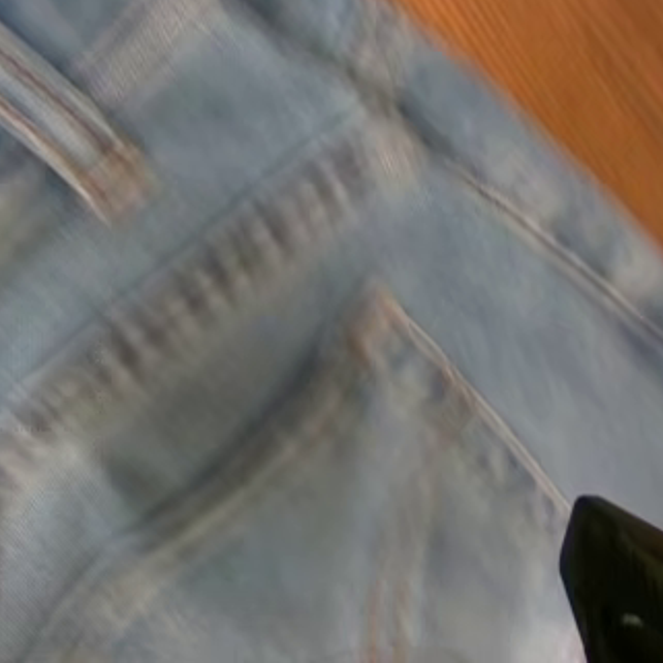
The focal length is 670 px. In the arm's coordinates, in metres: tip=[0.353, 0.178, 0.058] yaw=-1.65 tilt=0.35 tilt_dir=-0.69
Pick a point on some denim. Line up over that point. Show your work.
Denim: at (135, 271)
Where the gripper would land: (181, 383)
Offset right in the picture ~ -0.011 m
Offset up in the picture ~ 0.027 m
Picture right, in the arm's axes = (cos(yaw), sin(yaw)) = (cos(-1.65), sin(-1.65)) = (-0.079, -0.997)
Picture up, in the arm's axes = (-sin(yaw), cos(yaw)) = (0.997, -0.079)
Move = offset right * picture right + offset up * picture up = -0.011 * (-0.079, -0.997) + 0.027 * (0.997, -0.079) = (0.028, 0.009) m
New position = tip + move = (0.353, 0.178) + (0.028, 0.009) = (0.381, 0.187) m
Length of the move = sqrt(0.028**2 + 0.009**2) = 0.029 m
Lined up to begin with (within 0.02 m)? 0.029 >= 0.02, so no
